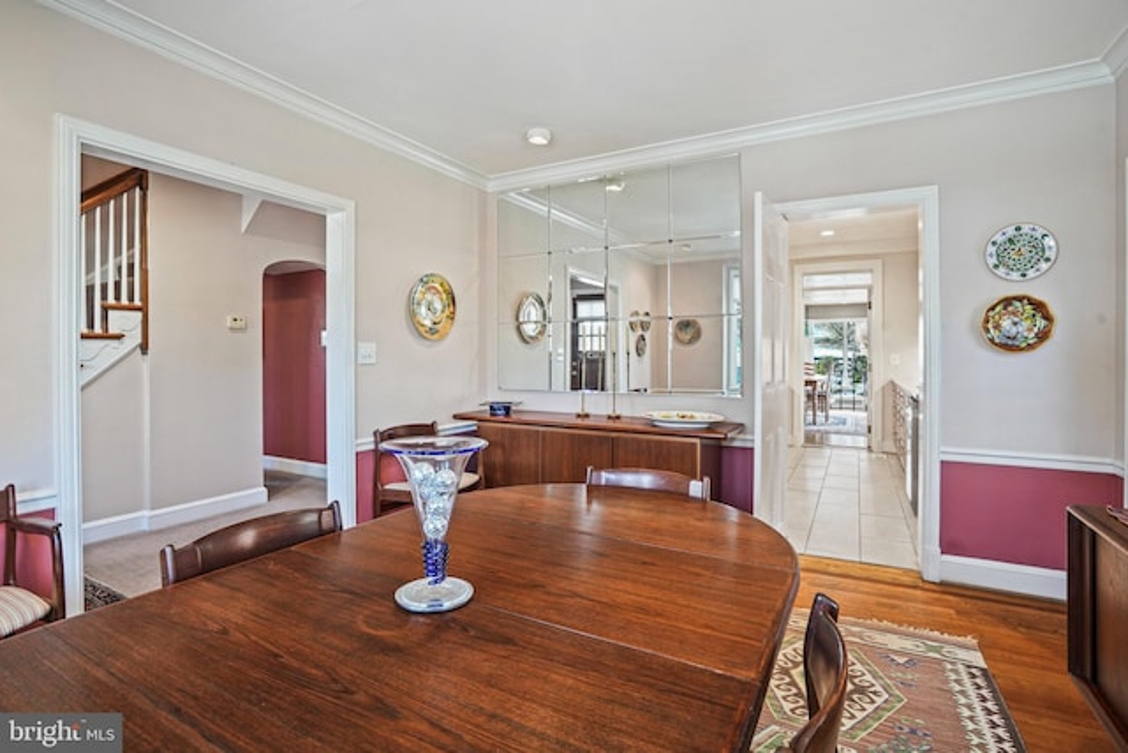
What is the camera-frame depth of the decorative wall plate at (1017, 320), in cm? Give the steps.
Edge pixels: (980, 323), (1054, 323)
Actual size across the line of sight: about 37.5 cm
Size in the image = 1054 - 980 = 74 px
Focal length: about 550 px
Depth = focal length * actual size / size in the image = 550 * 37.5 / 74 = 278.7 cm
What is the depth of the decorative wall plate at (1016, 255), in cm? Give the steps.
Edge pixels: (983, 252), (1058, 252)
Actual size across the line of sight: about 37.8 cm
Size in the image = 1058 - 983 = 75 px
Depth = focal length * actual size / size in the image = 550 * 37.8 / 75 = 277.2 cm
